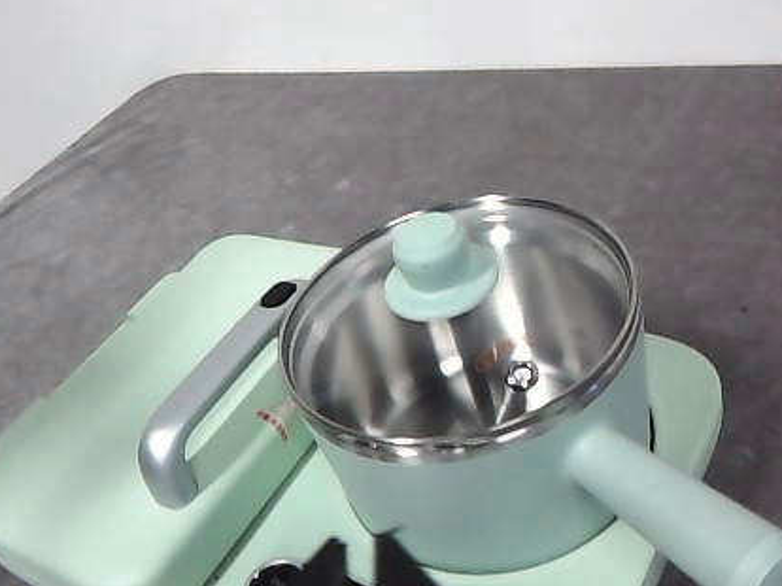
> Imagine sliding the lid located at x=454, y=316 to where the steamer located at x=493, y=477 is: how far left/right, up/down and forward/back does it go, by the camera's axes? No need to be exact.
1 centimeter to the right, 6 centimeters down, 3 centimeters back
> Assess: is the lid too wide for a finger spread of 4 centimeters?
yes
